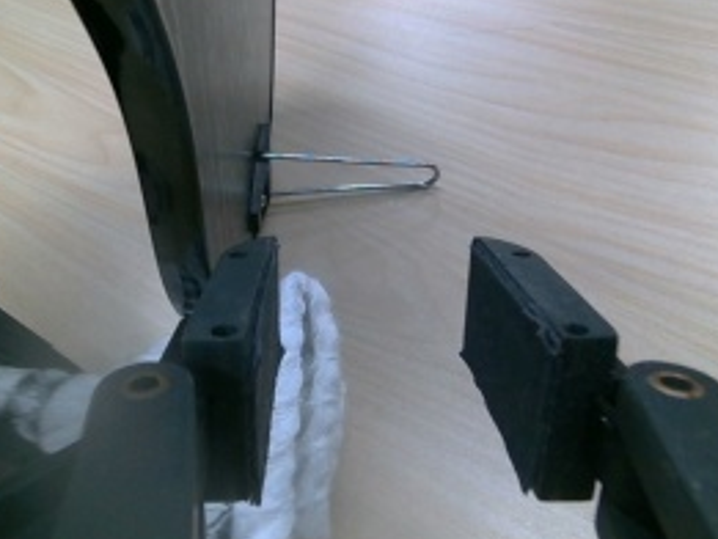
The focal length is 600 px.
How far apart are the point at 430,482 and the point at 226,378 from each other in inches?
4.95

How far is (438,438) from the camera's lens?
0.622 ft

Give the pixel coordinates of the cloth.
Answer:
(306, 375)

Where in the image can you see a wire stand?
(347, 174)

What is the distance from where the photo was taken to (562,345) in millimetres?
75

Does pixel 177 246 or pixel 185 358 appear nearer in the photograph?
pixel 185 358

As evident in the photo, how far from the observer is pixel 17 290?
0.782 ft

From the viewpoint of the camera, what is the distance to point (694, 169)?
24.3cm

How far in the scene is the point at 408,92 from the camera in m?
0.287

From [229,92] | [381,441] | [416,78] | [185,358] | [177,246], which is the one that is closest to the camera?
[185,358]

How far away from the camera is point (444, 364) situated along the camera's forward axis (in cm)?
20.4

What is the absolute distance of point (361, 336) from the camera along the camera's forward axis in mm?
213

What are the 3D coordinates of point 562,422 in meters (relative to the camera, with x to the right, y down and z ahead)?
(0.026, 0.019, 0.078)

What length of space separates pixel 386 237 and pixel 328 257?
0.024 meters

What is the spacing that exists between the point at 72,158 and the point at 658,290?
0.855 ft

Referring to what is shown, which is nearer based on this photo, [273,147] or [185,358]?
[185,358]

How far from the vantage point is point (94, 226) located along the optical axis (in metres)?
0.255

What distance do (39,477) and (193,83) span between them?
0.245 ft

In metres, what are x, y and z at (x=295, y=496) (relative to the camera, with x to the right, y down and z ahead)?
(-0.018, 0.062, 0.166)
